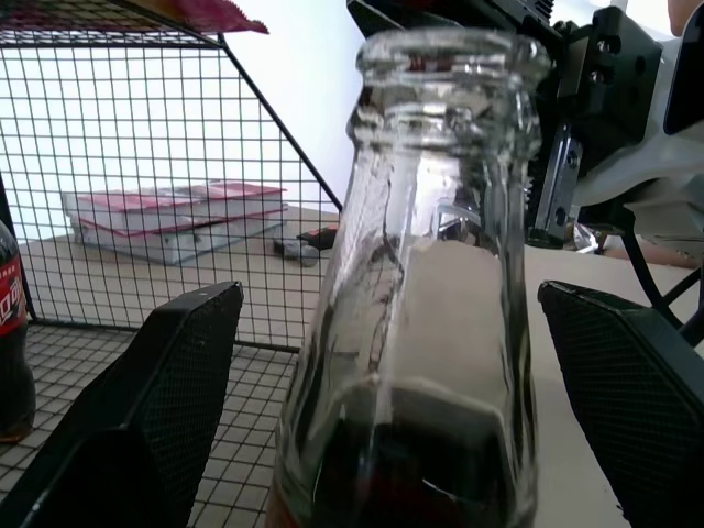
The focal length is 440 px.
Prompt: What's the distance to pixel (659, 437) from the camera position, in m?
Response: 0.062 meters

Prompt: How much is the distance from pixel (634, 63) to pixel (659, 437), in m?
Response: 0.122 meters

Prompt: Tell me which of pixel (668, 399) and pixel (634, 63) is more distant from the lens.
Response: pixel (634, 63)

